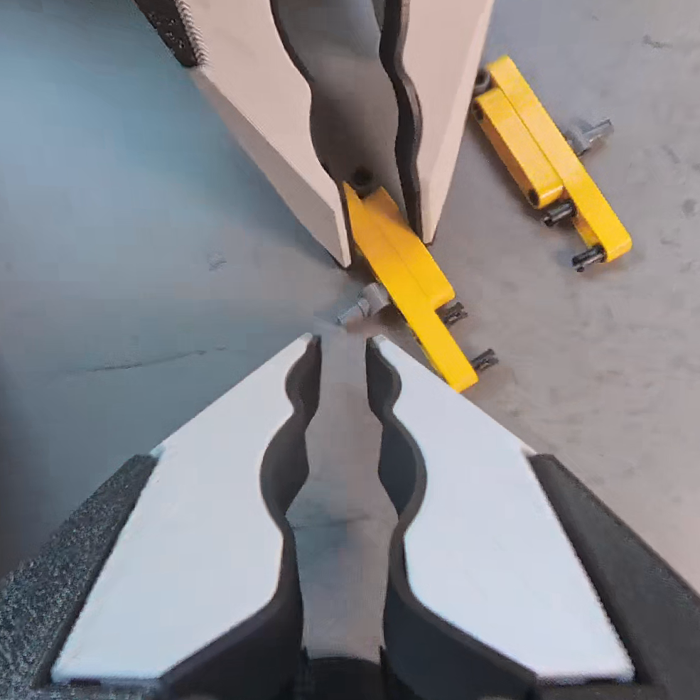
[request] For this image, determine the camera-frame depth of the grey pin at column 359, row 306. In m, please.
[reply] Maybe 0.167 metres.
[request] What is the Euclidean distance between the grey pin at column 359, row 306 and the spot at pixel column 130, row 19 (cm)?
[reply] Approximately 12.3 centimetres.
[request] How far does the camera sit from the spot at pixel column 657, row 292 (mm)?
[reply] It's roughly 172 millimetres from the lens.
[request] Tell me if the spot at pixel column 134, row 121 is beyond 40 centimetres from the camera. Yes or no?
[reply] no
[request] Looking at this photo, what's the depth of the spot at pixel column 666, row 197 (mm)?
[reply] Roughly 179 millimetres from the viewpoint.
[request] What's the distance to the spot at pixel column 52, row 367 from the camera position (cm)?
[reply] Close to 16.9 centimetres.
